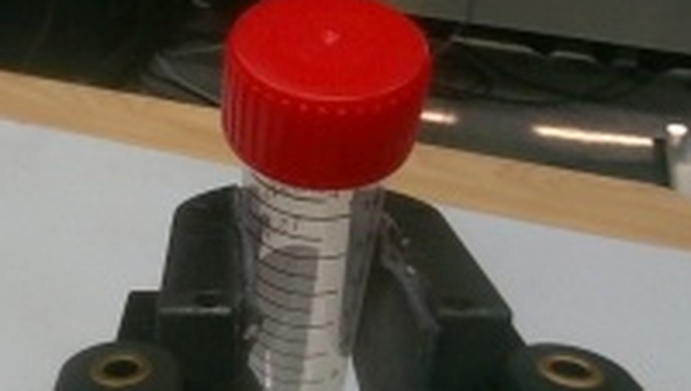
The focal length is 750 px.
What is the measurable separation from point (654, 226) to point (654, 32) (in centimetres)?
131.9

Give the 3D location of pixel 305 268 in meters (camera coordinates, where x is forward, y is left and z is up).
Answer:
(0.079, 0.004, -0.008)

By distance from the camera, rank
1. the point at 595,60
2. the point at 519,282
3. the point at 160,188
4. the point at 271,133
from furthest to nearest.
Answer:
the point at 595,60
the point at 160,188
the point at 519,282
the point at 271,133

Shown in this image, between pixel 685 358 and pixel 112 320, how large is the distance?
24.1 cm

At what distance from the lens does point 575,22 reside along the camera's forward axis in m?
1.67

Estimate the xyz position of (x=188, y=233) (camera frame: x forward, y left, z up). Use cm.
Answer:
(8.7, 1.9, -0.5)

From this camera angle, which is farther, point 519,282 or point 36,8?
point 36,8

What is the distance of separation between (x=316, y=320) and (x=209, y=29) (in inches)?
85.98

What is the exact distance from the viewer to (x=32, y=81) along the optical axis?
53.5 centimetres

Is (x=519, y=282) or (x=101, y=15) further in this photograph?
(x=101, y=15)

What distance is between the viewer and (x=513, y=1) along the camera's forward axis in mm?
1675

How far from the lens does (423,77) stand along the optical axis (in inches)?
2.59

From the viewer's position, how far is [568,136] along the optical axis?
180.7 cm

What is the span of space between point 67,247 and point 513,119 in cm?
161.2

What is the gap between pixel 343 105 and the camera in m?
0.06

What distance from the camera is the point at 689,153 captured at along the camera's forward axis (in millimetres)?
1666

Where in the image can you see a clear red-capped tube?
[316,254]

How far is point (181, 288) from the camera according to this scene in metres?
0.08
